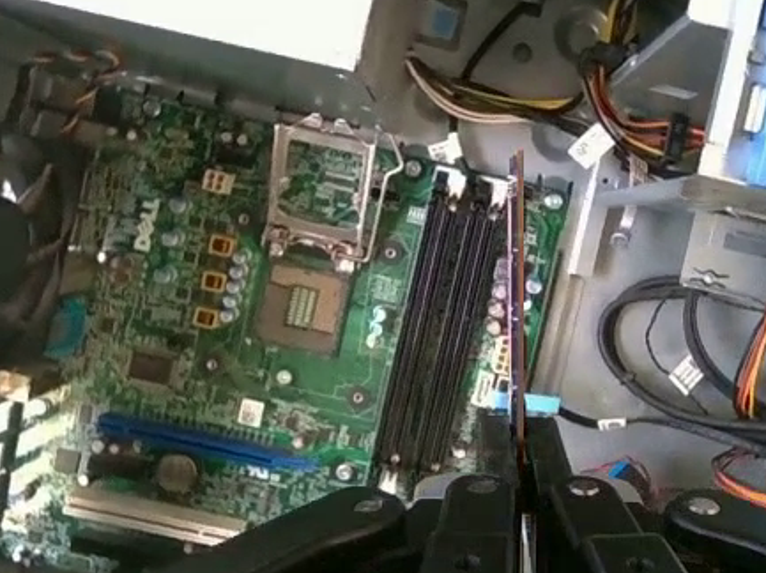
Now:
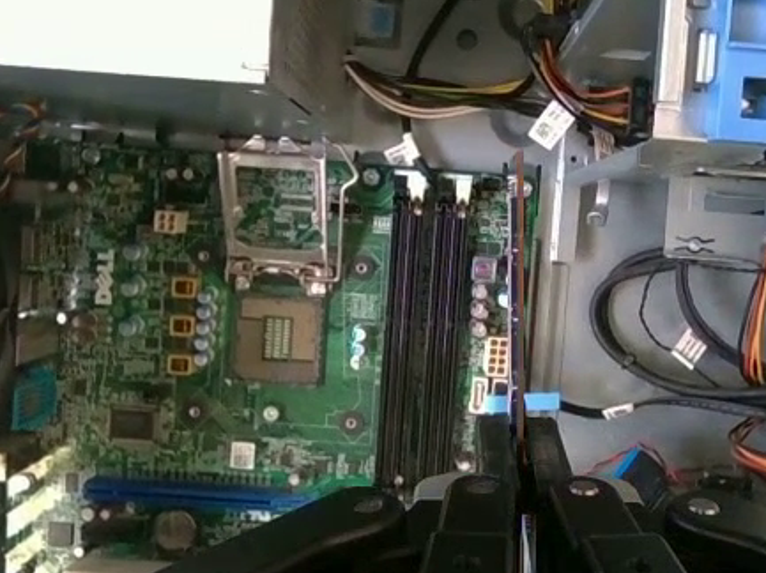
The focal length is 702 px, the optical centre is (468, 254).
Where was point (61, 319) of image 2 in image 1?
[100, 258]
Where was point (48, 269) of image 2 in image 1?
[95, 209]
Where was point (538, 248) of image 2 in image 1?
[559, 259]
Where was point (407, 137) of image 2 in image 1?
[453, 136]
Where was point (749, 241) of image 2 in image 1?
[759, 282]
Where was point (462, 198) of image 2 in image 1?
[497, 202]
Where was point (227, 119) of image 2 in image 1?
[288, 93]
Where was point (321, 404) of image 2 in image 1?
[332, 375]
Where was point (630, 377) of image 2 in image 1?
[627, 394]
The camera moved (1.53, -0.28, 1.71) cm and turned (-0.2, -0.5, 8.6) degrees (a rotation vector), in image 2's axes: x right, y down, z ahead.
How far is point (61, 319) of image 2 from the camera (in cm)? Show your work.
In image 1: (100, 258)
Lens distortion: small
Without the rotation = (100, 258) rotated by (0.2, 0.5, -8.6) degrees = (112, 310)
Disparity in x = 112 − 61 = 51 px
Pixels from centre = 112 − 468 = -356 px
Depth = (focal length × move right − pixels from centre × move ahead) / disparity = (702 × 1.53 − (-356) × 1.71) / 51 = (1074.06 − (-608.76)) / 51 = 1682.82 / 51 = 33.0 cm
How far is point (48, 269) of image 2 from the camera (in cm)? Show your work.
In image 1: (95, 209)
Lens distortion: small
Without the rotation = (95, 209) rotated by (0.2, 0.5, -8.6) degrees = (100, 262)
Disparity in x = 100 − 48 = 52 px
Pixels from centre = 100 − 468 = -368 px
Depth = (focal length × move right − pixels from centre × move ahead) / disparity = (702 × 1.53 − (-368) × 1.71) / 52 = (1074.06 − (-629.28)) / 52 = 1703.34 / 52 = 32.8 cm
